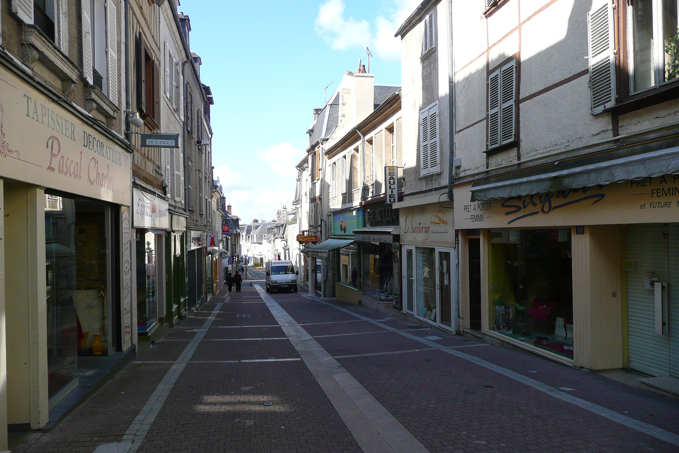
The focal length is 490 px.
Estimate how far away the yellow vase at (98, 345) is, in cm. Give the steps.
Edge pixels: (97, 333), (97, 355)
True size ≈ 36.5 cm
Apparent size = 355 - 333 = 22 px
Depth = focal length × true size / apparent size = 490 × 36.5 / 22 = 813.0 cm
